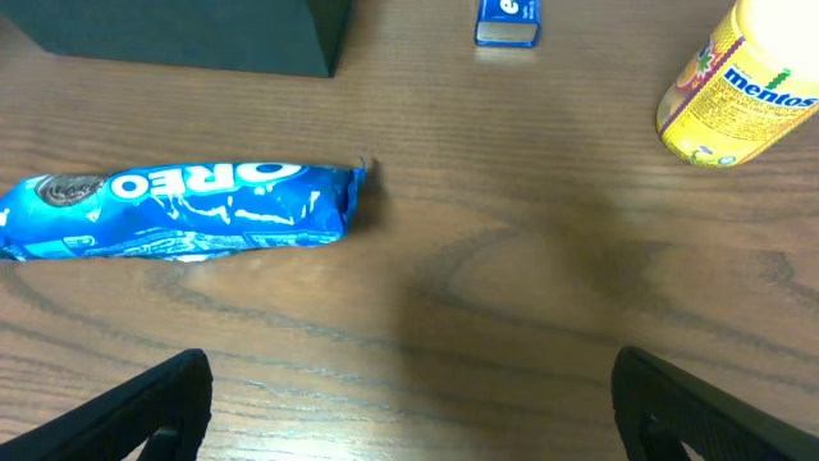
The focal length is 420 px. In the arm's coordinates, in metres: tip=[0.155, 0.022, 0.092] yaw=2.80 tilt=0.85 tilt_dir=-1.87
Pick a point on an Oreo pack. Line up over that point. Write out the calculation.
Oreo pack: pixel (179, 204)
Where the gripper would land: (417, 397)
Offset right in the image: about -0.103 m
Offset up in the image: about 0.077 m
Image right, in the arm's axes = (cos(yaw), sin(yaw)) = (cos(2.80), sin(2.80)) = (-0.942, 0.335)
Image up, in the arm's axes = (-sin(yaw), cos(yaw)) = (-0.335, -0.942)
Move = offset right * image right + offset up * image up = -0.103 * (-0.942, 0.335) + 0.077 * (-0.335, -0.942) = (0.071, -0.107) m
Target = tip + move = (0.155, 0.022) + (0.071, -0.107) = (0.226, -0.085) m
Distance to move = sqrt(0.071^2 + (-0.107)^2) = 0.128 m
Already lined up (within 0.02 m)? 0.128 >= 0.02, so no
